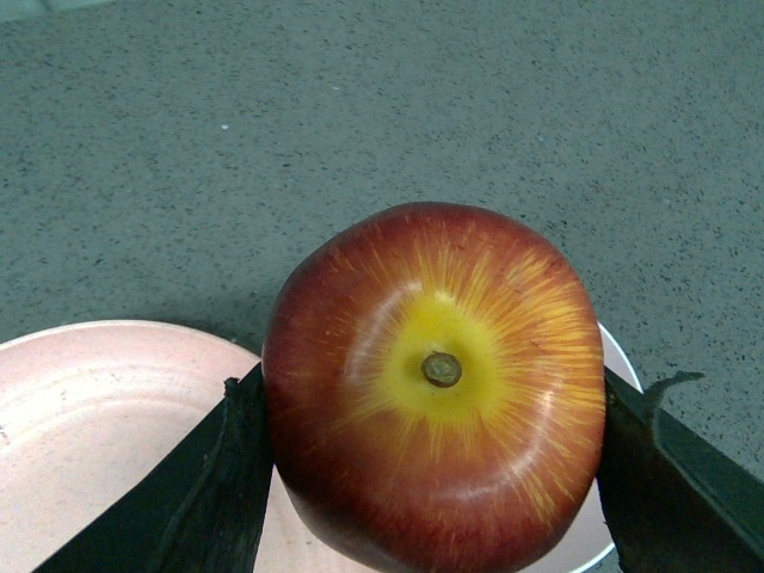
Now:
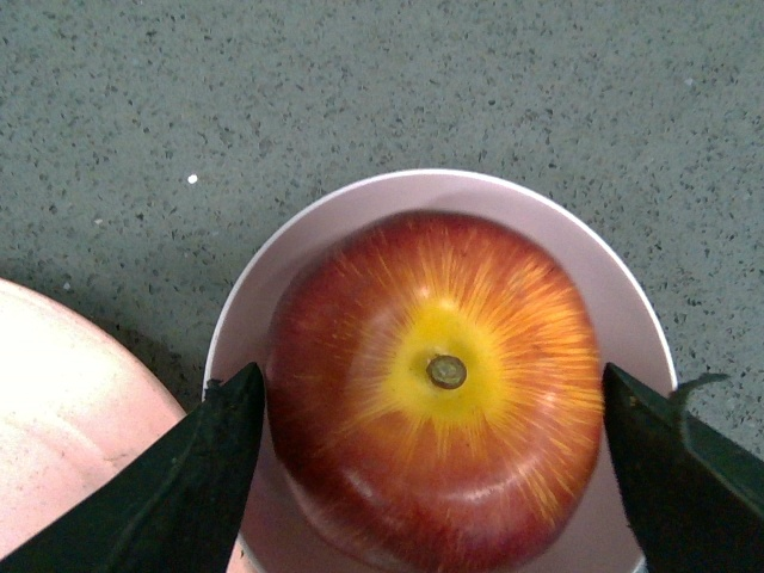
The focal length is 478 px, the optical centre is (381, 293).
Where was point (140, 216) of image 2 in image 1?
hidden
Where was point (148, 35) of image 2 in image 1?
[285, 166]
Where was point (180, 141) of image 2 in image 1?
[309, 241]
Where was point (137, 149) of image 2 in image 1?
[280, 247]
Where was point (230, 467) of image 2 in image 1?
on the gripper
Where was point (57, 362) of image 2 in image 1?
hidden
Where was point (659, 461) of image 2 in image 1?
on the gripper
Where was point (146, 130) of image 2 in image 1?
[285, 233]
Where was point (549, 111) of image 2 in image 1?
[564, 221]
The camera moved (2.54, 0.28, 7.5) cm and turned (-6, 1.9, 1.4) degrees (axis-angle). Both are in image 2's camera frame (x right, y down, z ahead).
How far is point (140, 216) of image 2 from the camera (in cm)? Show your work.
Same point in image 1: hidden, so can't triangulate
Estimated depth ≈ 16.2 cm
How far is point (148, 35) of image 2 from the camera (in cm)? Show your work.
Same point in image 1: (285, 166)
Lens distortion: small
Corrected for the turn = (285, 166) rotated by (6, -1.9, -1.4) degrees = (261, 112)
Disparity in x = 261 − 148 = 113 px
Pixels from centre = 261 − 381 = -120 px
Depth = (focal length × move right − pixels from centre × move ahead) / disparity = (478 × 2.54 − (-120) × 7.5) / 113 = (1214.12 − (-900)) / 113 = 2114.12 / 113 = 18.7 cm
